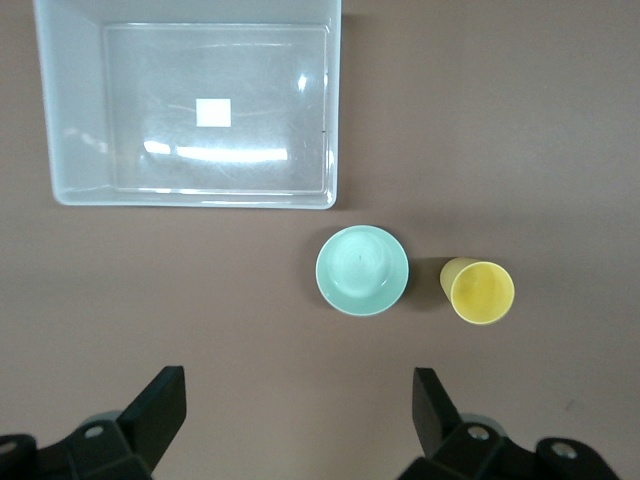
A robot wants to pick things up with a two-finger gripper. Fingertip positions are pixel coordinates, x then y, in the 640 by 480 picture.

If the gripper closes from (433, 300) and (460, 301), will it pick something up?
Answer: No

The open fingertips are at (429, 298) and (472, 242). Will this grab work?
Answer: Yes

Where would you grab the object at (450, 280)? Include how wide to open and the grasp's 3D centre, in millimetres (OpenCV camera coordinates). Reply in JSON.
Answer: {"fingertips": [[438, 260], [464, 286]], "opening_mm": 48, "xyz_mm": [162, 37, 487]}

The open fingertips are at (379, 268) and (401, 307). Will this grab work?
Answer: Yes

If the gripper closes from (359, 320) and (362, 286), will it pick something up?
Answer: Yes

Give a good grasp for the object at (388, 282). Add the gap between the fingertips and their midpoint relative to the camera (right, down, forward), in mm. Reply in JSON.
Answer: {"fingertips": [[371, 276], [381, 321]], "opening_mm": 66, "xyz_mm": [74, 76, 539]}

